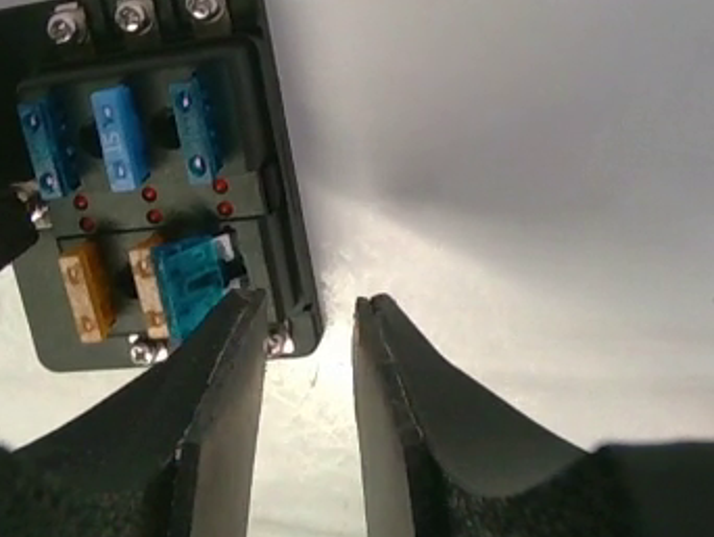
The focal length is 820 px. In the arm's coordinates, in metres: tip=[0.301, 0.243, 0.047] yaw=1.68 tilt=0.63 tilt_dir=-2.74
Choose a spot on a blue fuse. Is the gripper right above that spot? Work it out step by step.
Blue fuse: pixel (111, 105)
Where the gripper would land: (324, 260)
Error right in the image ≈ -0.033 m
Error up in the image ≈ 0.036 m
Image right, in the arm's axes = (cos(yaw), sin(yaw)) = (cos(1.68), sin(1.68)) = (-0.109, 0.994)
Image up, in the arm's axes = (-sin(yaw), cos(yaw)) = (-0.994, -0.109)
Move = error right × image right + error up × image up = -0.033 × (-0.109, 0.994) + 0.036 × (-0.994, -0.109) = (-0.032, -0.037) m
New position = tip + move = (0.301, 0.243) + (-0.032, -0.037) = (0.269, 0.206) m
Length of the move = √((-0.032)² + (-0.037)²) = 0.049 m
Lined up (within 0.02 m)? 0.049 ≥ 0.02, so no
